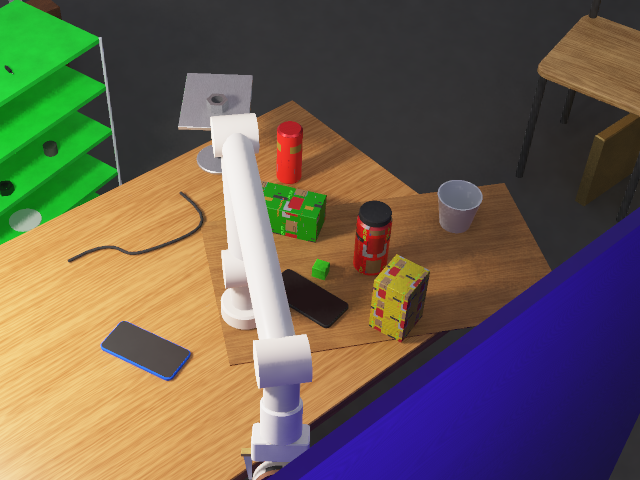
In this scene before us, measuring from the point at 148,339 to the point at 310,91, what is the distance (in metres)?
2.160

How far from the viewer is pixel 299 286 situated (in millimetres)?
1870

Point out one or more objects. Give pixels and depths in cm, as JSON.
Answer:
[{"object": "box", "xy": [398, 298], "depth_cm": 172.1}, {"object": "nut", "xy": [217, 103], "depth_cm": 197.6}]

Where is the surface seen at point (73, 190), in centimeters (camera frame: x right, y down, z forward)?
(-71.7, -14.4, 286.0)

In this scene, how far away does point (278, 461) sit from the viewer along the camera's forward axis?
1440 mm

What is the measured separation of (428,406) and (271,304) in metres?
0.397

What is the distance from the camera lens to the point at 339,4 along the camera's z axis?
4.219 metres

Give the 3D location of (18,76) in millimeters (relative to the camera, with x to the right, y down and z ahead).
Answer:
(-756, -410, 2467)

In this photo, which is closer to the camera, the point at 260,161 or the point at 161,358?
the point at 161,358

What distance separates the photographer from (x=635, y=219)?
1231mm

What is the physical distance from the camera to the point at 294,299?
184.6cm

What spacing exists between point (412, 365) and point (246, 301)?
119.6cm

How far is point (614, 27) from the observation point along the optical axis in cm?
333.7

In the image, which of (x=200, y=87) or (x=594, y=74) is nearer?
(x=200, y=87)

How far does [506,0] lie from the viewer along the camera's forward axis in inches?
169.17

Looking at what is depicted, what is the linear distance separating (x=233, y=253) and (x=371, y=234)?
27.1 centimetres

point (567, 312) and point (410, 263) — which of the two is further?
point (410, 263)

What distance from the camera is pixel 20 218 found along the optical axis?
276.4cm
